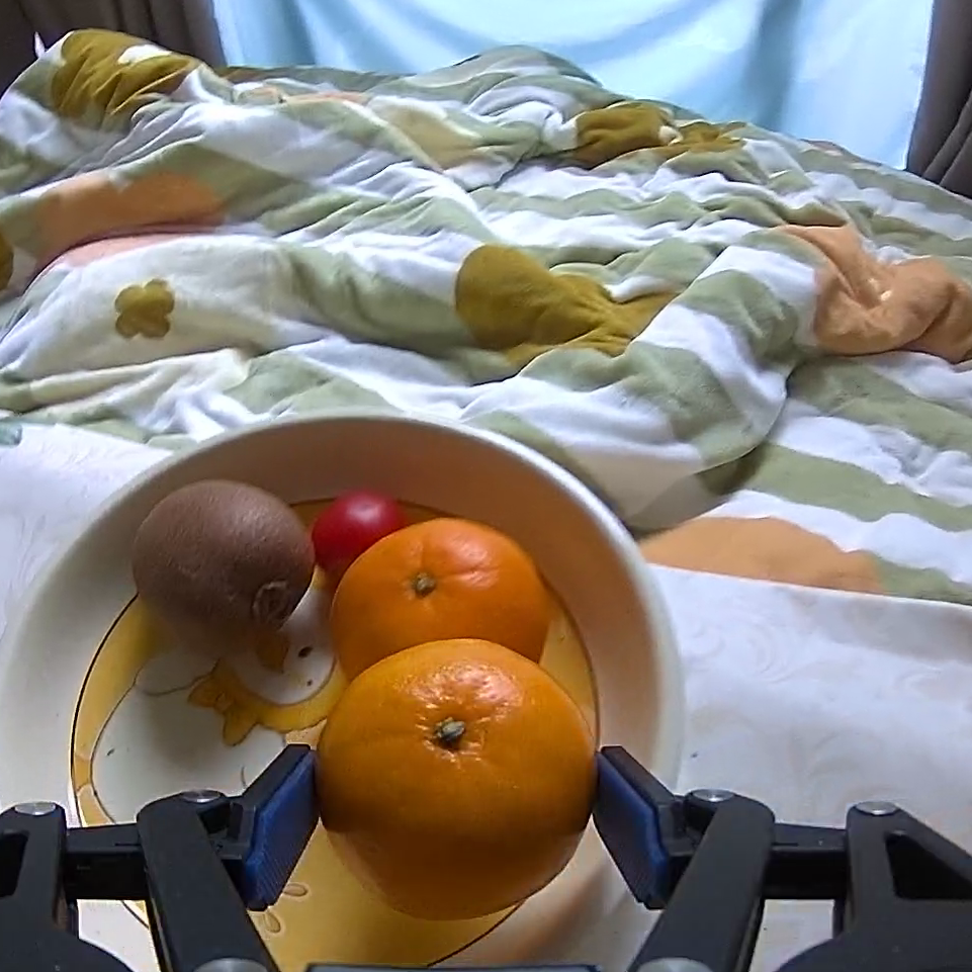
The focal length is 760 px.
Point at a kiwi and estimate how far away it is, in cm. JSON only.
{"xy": [224, 559], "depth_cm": 20.5}
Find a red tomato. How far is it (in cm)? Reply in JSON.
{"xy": [352, 523], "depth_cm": 22.7}
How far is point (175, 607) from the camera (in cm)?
20.9
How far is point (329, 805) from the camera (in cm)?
12.4
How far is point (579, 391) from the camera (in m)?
0.481
